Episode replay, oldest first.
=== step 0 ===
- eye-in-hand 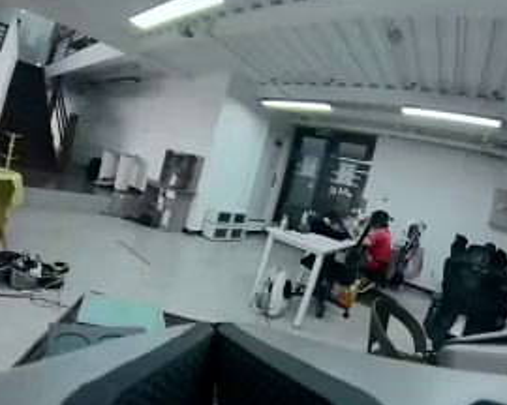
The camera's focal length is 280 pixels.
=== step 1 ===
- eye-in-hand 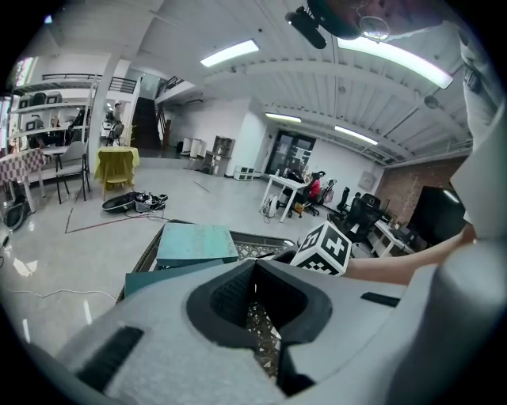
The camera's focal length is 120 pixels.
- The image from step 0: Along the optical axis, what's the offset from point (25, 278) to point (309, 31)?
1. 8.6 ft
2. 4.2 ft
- 2.
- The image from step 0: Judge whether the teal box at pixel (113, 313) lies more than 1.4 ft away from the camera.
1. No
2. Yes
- 2.
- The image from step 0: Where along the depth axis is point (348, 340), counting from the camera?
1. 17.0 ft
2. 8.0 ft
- 2.
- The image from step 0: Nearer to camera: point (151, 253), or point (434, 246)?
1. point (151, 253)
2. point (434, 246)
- 1.
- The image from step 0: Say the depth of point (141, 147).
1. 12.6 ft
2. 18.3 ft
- 2.
